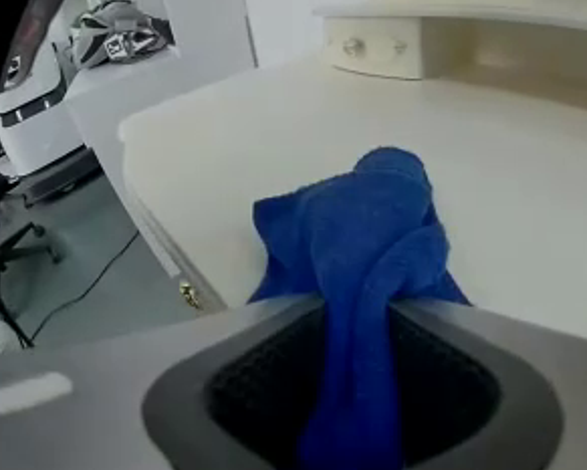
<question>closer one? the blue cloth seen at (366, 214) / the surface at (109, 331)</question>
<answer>The blue cloth seen at (366, 214).</answer>
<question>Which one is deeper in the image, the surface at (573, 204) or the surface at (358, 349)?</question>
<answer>The surface at (573, 204).</answer>
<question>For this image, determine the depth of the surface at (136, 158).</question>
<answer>Approx. 30.6 centimeters.</answer>
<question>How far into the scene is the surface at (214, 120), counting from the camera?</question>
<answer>Approx. 34.3 centimeters.</answer>
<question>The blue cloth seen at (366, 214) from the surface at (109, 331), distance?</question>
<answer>Approx. 129.4 centimeters.</answer>
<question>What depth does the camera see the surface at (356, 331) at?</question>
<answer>Approx. 10.3 centimeters.</answer>
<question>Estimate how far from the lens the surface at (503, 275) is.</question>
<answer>Approx. 12.8 centimeters.</answer>
